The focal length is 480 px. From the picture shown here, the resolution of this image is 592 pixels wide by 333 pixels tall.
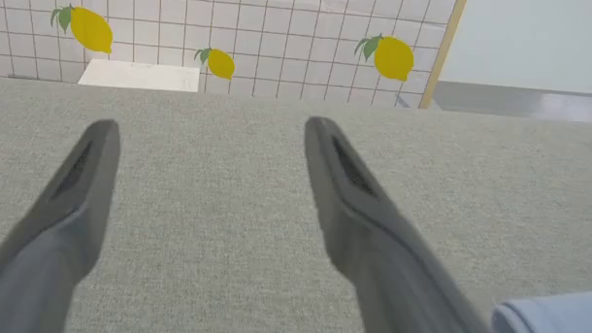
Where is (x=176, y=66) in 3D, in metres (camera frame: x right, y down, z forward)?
(-0.236, -0.199, 0.905)

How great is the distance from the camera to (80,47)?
2.789 feet

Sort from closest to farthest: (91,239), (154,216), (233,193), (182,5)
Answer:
(91,239) → (154,216) → (233,193) → (182,5)

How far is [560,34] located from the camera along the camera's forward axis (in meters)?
1.182

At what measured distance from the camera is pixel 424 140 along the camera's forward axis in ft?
1.335

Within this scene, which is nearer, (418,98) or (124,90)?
(124,90)

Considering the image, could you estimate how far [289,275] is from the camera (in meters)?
0.260

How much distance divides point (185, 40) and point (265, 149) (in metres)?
0.601

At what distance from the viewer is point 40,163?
0.287 meters

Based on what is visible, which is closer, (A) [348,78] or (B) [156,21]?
(B) [156,21]

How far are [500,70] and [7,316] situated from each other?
1.293m

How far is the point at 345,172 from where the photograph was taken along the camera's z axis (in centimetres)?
9.7

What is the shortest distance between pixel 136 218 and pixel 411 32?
79.0cm

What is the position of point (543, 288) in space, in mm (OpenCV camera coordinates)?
(130, 64, 293)

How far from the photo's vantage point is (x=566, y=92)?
4.263 feet

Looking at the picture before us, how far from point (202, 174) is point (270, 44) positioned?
2.102 feet

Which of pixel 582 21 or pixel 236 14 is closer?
pixel 236 14

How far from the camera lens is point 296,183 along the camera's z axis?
0.322 m

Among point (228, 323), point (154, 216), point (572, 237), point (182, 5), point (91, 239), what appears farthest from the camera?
point (182, 5)

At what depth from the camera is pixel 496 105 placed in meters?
1.293

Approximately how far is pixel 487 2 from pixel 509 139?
2.565ft

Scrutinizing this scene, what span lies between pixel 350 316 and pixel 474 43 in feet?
3.461

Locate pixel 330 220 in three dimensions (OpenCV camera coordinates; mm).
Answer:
(6, 10, 93)
